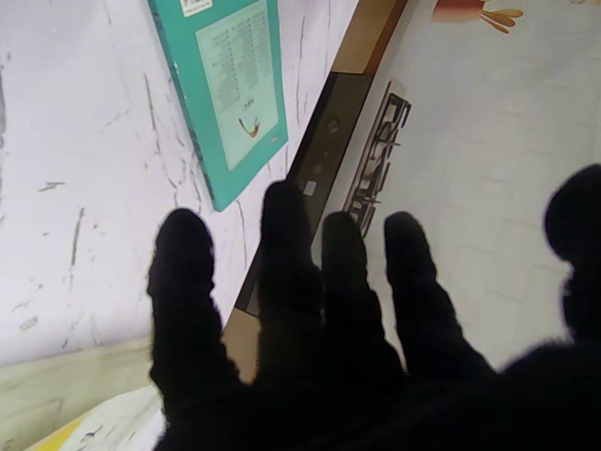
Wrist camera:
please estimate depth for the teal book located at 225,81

12.8 in

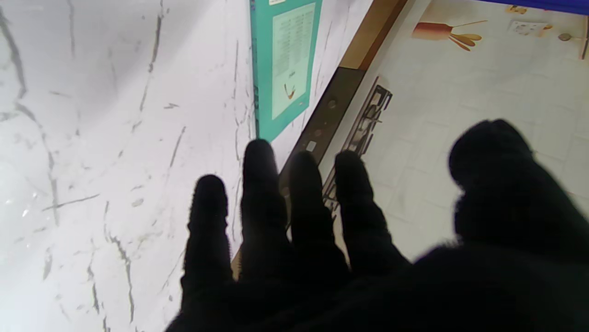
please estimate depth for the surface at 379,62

31.3 in

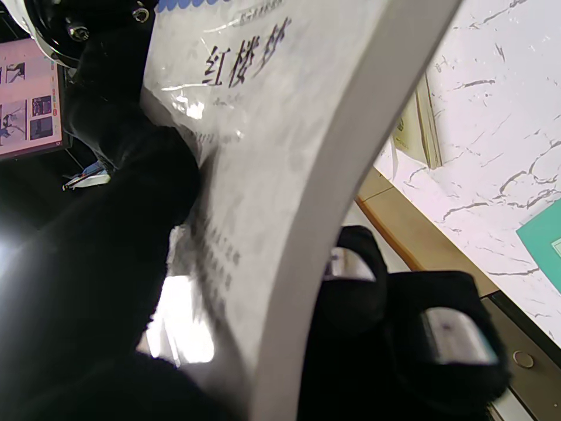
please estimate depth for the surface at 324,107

2.2 in

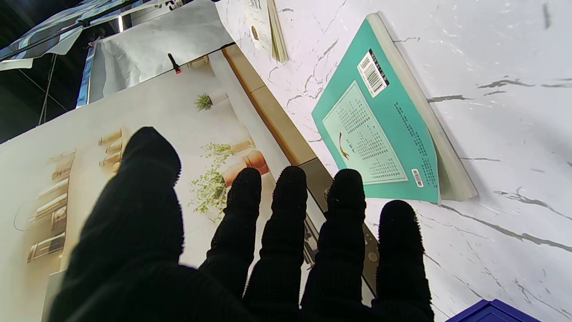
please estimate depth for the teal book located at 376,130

8.7 in

